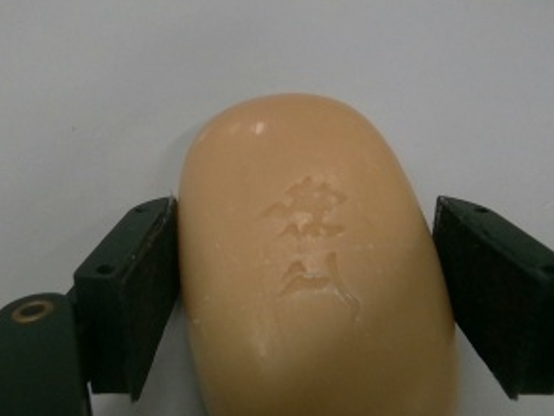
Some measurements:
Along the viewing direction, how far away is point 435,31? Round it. 14 cm
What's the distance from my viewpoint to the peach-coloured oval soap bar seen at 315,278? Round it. 7 cm
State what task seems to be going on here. The gripper seems to be picking up or putting down a bar of soap.
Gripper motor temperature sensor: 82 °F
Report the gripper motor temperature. 82 °F
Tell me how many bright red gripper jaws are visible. Two gripper jaws are visible, but they are a dark greenish black rather than bright red.
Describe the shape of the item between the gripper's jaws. It is a rounded oval with smooth, curved edges.
